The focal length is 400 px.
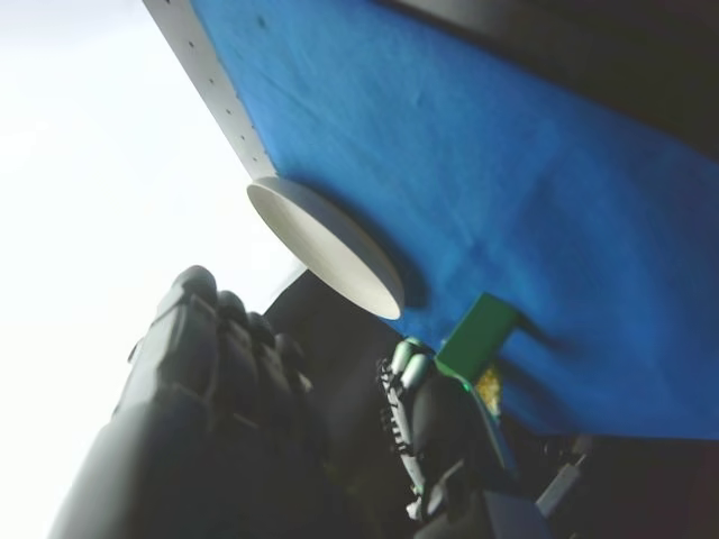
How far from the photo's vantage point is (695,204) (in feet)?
0.323

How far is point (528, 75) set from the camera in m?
0.097

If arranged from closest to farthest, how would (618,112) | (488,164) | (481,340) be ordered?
1. (618,112)
2. (488,164)
3. (481,340)

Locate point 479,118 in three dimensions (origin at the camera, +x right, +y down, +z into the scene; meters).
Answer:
(0.035, -0.059, 0.120)

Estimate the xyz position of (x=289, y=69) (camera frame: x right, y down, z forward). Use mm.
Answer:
(-34, -102, 164)

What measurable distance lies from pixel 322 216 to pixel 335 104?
0.104m

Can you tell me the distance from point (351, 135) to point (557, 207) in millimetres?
99

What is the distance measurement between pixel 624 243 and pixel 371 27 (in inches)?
4.17

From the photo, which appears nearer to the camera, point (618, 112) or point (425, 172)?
point (618, 112)

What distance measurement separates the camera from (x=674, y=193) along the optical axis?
9.9 centimetres

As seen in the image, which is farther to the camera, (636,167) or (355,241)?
(355,241)

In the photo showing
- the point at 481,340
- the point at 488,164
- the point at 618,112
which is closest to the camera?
the point at 618,112

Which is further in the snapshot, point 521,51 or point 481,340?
point 481,340

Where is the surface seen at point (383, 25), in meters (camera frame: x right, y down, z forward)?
(0.004, -0.083, 0.112)

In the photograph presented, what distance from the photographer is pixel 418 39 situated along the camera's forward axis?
0.109 meters

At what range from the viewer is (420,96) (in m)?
0.128

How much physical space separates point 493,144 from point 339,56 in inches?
2.52

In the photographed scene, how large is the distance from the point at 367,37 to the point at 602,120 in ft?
0.245

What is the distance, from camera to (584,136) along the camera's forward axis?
0.333 feet

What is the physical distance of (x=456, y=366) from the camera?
0.719 ft

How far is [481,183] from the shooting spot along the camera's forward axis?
5.85 inches

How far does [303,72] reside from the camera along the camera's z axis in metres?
0.160

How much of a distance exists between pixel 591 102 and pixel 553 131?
1.5 cm
